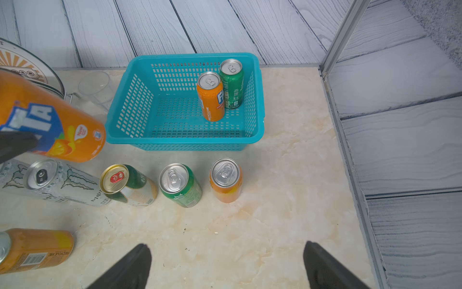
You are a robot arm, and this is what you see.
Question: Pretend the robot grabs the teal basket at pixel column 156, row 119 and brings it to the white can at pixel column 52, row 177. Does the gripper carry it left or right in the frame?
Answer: left

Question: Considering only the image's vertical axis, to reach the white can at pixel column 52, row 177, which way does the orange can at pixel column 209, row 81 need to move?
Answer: down

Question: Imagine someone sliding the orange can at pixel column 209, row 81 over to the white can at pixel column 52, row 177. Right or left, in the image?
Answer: left

